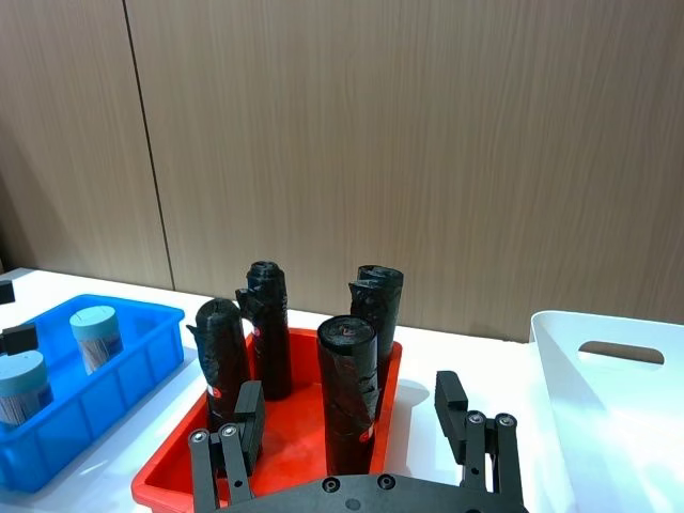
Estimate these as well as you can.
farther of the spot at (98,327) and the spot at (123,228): spot at (123,228)
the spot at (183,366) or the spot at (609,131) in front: spot at (609,131)
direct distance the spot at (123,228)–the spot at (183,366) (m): 0.33
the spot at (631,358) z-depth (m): 0.56
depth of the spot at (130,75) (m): 0.64
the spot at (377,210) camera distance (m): 0.59
